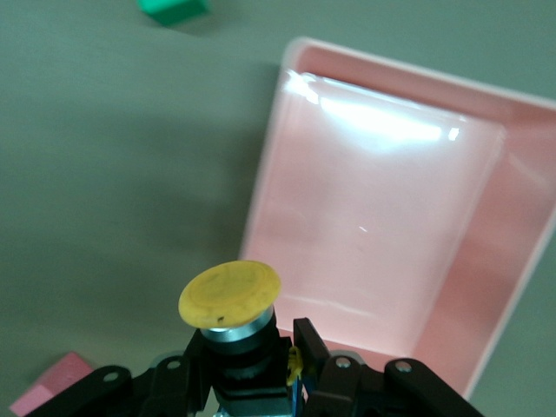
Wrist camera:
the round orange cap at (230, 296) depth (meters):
0.125
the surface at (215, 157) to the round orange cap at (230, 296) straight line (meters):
0.268
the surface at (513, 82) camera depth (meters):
0.337
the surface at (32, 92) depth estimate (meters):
0.363
